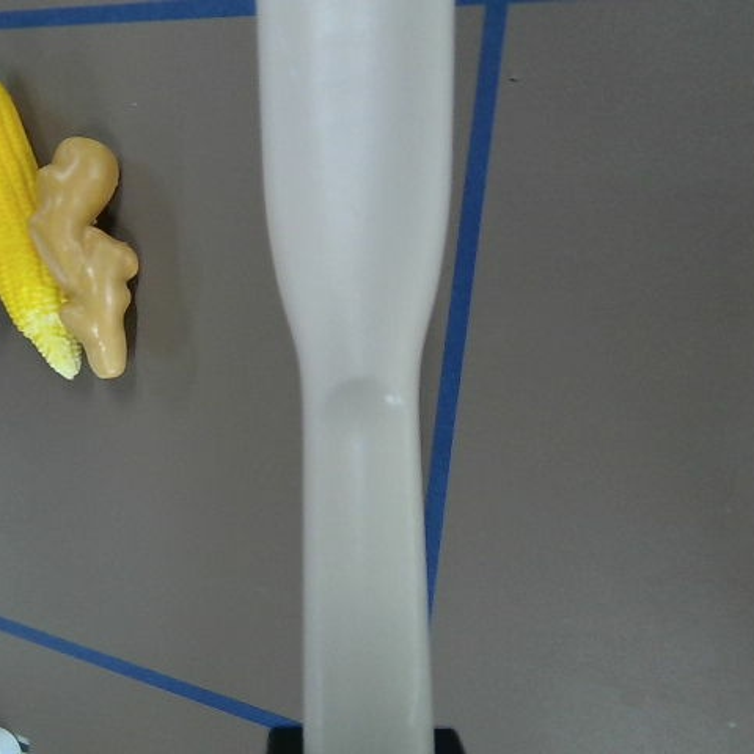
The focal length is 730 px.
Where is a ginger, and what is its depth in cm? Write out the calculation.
Pixel: (91, 266)
Edge pixels: (61, 141), (111, 376)
Apparent size = √((111 − 61)² + (376 − 141)²) = 240 px
Real size ≈ 13.1 cm
Distance = focal length × real size / apparent size = 730 × 13.1 / 240 = 39.8 cm
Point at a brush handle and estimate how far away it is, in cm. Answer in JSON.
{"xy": [357, 71], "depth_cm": 13.1}
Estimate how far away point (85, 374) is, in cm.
44.8
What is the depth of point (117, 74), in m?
0.410
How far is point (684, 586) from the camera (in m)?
0.329
